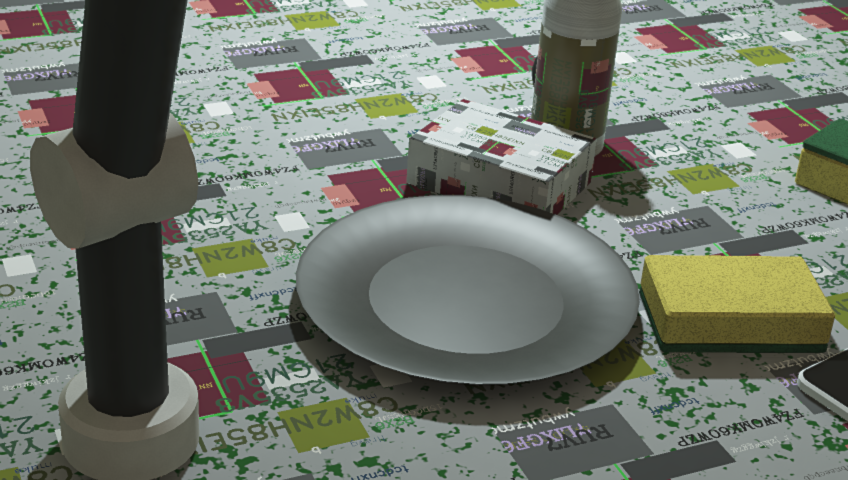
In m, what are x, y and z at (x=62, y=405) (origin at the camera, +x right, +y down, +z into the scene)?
(-0.187, 0.086, 0.726)

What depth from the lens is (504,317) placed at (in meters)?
0.87

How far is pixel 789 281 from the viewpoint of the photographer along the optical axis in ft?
2.88

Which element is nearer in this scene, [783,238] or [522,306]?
[522,306]

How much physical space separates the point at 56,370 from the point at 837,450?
1.459ft

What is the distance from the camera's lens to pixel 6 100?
1096 millimetres

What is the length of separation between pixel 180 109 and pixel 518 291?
0.35 meters

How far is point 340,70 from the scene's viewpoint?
1.18 m

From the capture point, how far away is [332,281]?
2.888 ft

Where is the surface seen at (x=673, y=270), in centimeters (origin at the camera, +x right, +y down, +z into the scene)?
(15.7, 1.9, 88.1)

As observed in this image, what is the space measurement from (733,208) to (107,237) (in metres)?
0.52

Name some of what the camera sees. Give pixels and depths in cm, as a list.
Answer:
- sponge (735, 304): 85.2 cm

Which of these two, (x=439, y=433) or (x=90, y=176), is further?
(x=439, y=433)

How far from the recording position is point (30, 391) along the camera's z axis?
2.583 ft

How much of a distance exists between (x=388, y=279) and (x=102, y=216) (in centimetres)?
29.0

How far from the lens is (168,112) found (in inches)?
25.11

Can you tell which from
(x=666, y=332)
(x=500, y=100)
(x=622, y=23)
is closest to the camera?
(x=666, y=332)

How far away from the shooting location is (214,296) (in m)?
0.88
